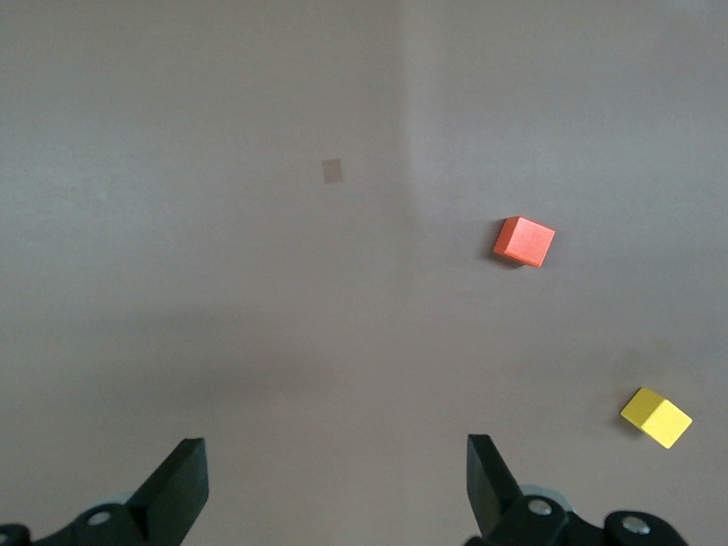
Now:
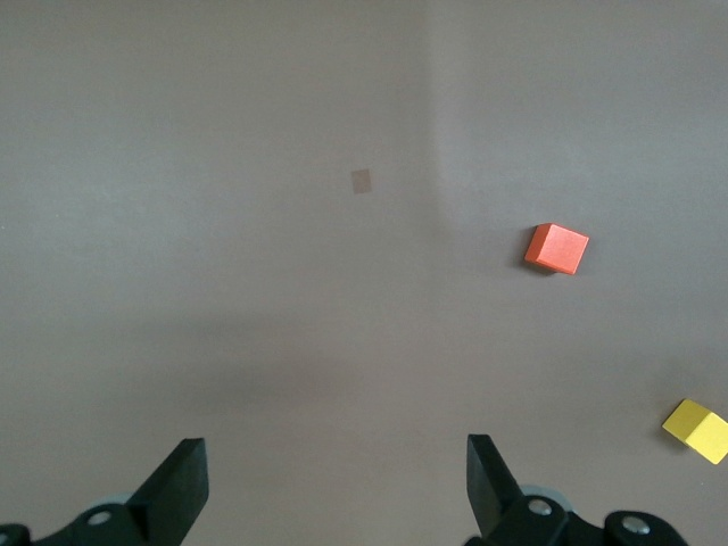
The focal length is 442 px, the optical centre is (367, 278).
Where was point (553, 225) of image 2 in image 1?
[521, 218]
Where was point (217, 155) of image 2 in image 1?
[184, 140]
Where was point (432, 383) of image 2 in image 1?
[402, 374]
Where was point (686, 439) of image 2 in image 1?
[642, 425]
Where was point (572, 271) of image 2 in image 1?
[539, 263]
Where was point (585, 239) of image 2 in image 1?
[551, 232]
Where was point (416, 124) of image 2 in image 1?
[388, 115]
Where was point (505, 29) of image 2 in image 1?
[477, 22]
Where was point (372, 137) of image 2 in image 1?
[344, 126]
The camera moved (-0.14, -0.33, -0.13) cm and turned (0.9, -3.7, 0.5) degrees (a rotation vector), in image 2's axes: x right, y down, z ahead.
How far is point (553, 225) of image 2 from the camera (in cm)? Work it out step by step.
Same point in image 1: (521, 218)
Lens distortion: small
Without the rotation = (521, 218) rotated by (-0.9, 3.7, -0.5) degrees = (553, 222)
Parallax in y = 222 − 225 = -3 px, too small to triangulate
Depth by eye ≈ 52.8 cm
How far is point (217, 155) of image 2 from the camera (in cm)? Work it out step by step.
Same point in image 1: (184, 140)
Lens distortion: small
Without the rotation = (184, 140) rotated by (-0.9, 3.7, -0.5) degrees = (216, 152)
Parallax in y = 152 − 155 = -3 px, too small to triangulate
Depth by eye ≈ 57.1 cm
